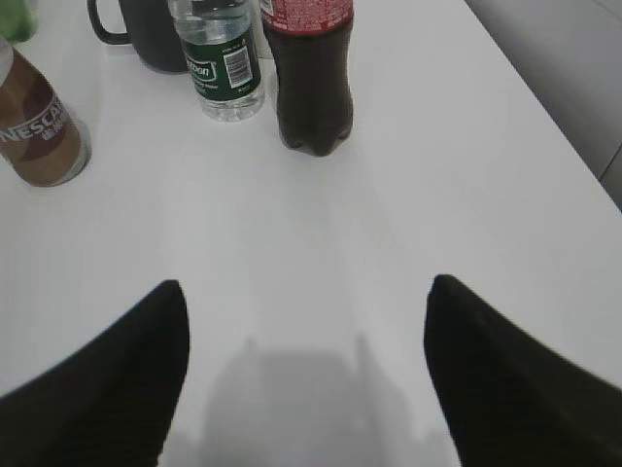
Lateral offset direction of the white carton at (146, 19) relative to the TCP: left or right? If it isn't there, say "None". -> None
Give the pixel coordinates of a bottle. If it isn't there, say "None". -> (37, 123)
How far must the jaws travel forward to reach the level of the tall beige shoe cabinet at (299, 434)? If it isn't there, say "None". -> None
